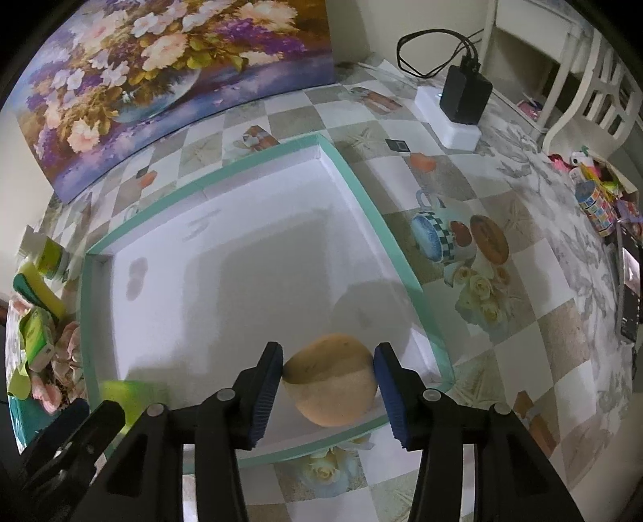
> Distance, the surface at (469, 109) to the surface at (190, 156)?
approx. 0.340 m
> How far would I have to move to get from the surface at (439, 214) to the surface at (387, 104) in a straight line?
approx. 0.192 m
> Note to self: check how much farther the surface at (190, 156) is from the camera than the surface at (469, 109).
approx. 0.062 m
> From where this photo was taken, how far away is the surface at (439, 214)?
approx. 0.200 m
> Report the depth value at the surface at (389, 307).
approx. 0.171 m
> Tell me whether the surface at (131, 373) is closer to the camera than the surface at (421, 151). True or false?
true
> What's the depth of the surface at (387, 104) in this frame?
approx. 0.262 m
